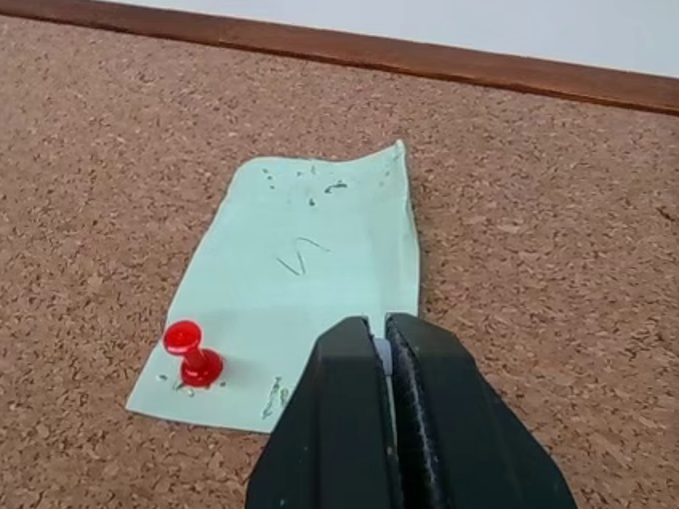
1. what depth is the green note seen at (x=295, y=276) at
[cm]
12.9 cm
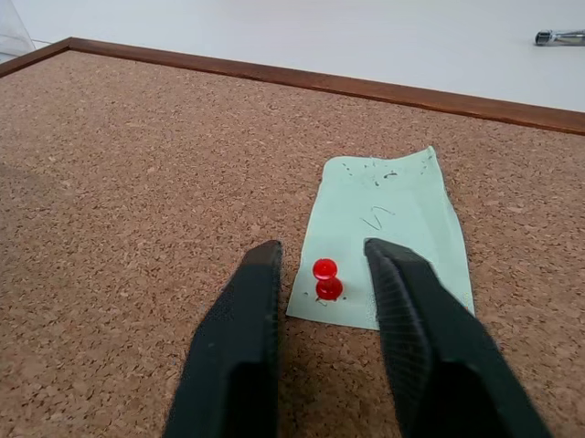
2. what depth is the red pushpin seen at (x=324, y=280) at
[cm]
10.1 cm
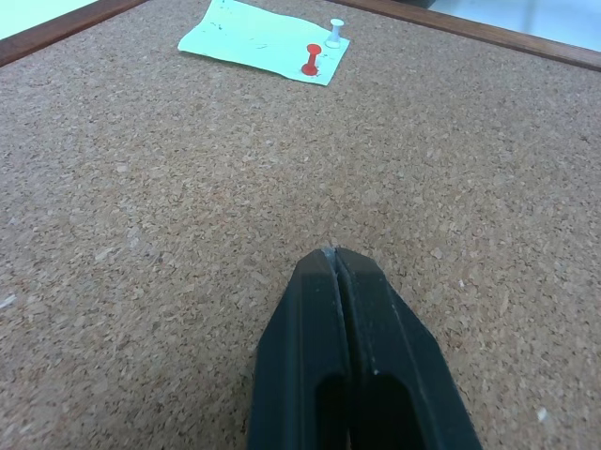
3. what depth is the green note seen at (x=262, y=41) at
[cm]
18.6 cm
